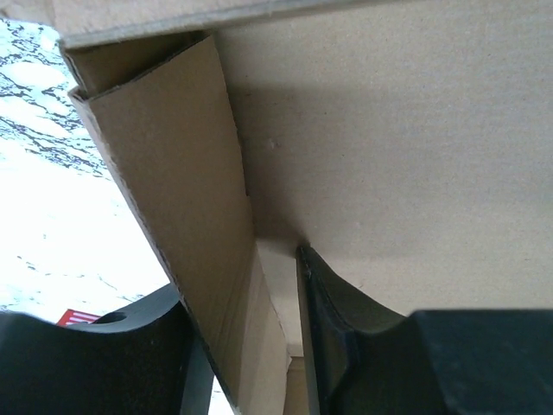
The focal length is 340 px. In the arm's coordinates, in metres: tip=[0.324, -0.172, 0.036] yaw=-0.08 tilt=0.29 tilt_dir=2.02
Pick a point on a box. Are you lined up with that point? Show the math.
Box: pixel (377, 131)
Where the gripper would land: (270, 227)
Gap right in the image ≈ 0.042 m
Gap up in the image ≈ 0.053 m
Image right, in the arm's axes = (cos(yaw), sin(yaw)) = (cos(-0.08), sin(-0.08)) = (0.997, -0.080)
Image up, in the arm's axes = (-sin(yaw), cos(yaw)) = (0.080, 0.997)
Move = gap right · image right + gap up · image up = 0.042 · (0.997, -0.080) + 0.053 · (0.080, 0.997) = (0.046, 0.049) m
Target = tip + move = (0.324, -0.172) + (0.046, 0.049) = (0.370, -0.123) m
Distance to move = √(0.046² + 0.049²) = 0.067 m
Lined up (within 0.02 m)? 0.067 ≥ 0.02, so no
